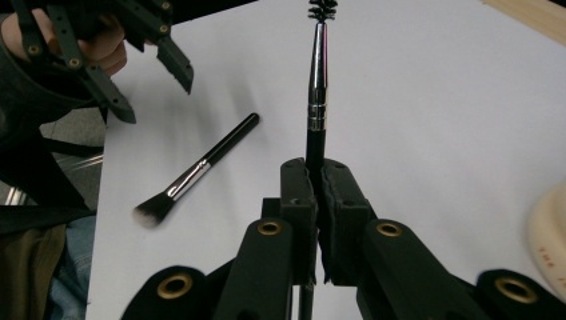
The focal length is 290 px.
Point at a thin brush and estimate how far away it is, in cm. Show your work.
Location: (150, 212)
Edge pixels: (140, 221), (242, 138)
Size in pixels = √((242 - 140)² + (221 - 138)²) = 132 px
Actual size ≈ 12.0 cm
Depth = focal length · actual size / size in pixels = 290 · 12.0 / 132 = 26.4 cm
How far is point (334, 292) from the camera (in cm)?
19.5
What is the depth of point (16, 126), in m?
0.337
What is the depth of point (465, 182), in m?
0.228
